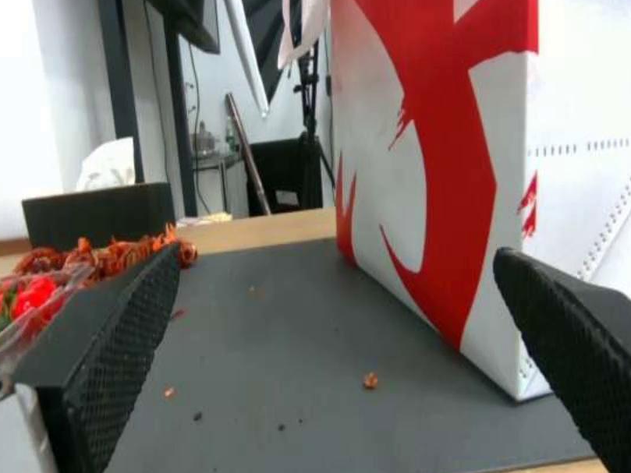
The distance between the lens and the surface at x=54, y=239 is 25 inches.
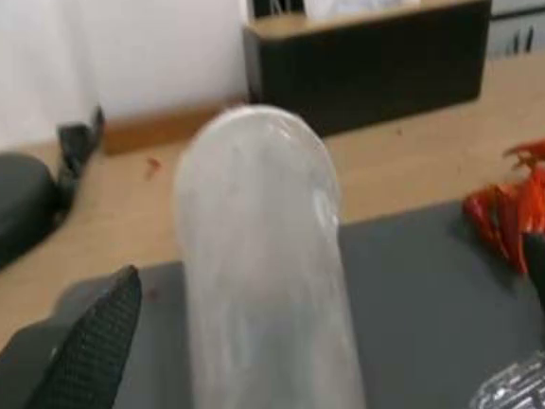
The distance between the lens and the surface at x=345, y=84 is 16 inches.
